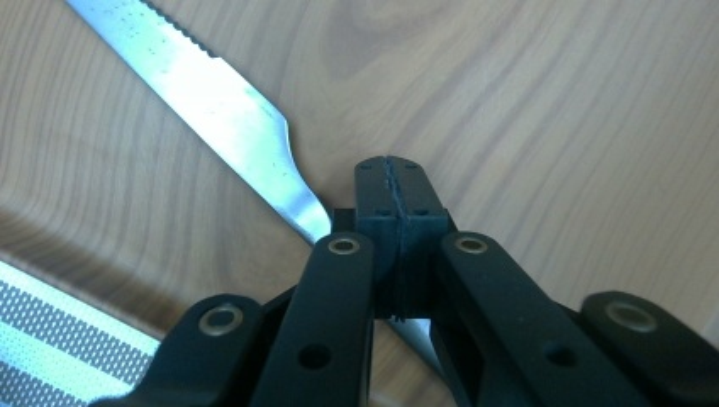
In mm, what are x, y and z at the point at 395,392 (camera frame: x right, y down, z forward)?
(11, 60, 116)

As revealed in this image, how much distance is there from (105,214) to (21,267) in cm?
2.3

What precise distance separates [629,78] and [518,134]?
0.04m

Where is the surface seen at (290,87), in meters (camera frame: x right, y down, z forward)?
(-0.020, -0.035, 0.109)

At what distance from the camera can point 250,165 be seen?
0.360ft

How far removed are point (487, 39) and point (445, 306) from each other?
81 millimetres

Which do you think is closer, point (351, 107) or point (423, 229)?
point (423, 229)

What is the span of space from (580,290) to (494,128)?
0.06 m

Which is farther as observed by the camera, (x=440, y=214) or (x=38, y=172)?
(x=38, y=172)

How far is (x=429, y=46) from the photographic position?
11.0 cm

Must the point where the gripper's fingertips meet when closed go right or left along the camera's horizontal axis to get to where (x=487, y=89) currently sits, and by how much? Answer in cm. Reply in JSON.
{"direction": "right", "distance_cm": 2.9}

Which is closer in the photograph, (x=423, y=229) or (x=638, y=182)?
(x=423, y=229)

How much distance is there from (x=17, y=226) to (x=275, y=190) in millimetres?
75

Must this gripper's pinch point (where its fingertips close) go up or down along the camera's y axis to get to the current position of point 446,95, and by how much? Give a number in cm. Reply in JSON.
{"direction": "up", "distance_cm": 3.5}

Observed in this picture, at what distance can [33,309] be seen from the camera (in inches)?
4.47

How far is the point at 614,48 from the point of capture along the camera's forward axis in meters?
0.11

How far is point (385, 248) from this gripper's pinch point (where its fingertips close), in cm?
3.2

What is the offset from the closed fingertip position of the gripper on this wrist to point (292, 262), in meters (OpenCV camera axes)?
(-0.030, 0.016, 0.001)

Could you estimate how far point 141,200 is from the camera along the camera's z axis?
0.11m

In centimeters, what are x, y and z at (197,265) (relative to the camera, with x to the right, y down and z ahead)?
(-4.9, 1.9, 11.1)

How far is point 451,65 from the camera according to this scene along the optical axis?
0.11 m

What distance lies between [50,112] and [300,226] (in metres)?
0.08

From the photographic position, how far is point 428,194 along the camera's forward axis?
3.36 inches

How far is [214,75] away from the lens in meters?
0.11

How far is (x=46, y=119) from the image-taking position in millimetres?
108
